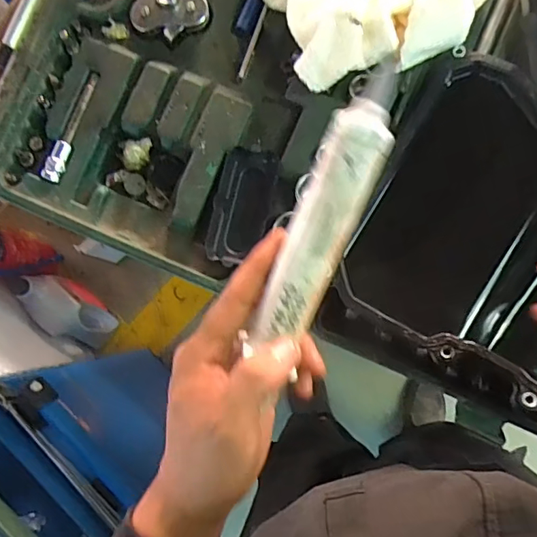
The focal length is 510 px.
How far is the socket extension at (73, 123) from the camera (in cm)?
49.7
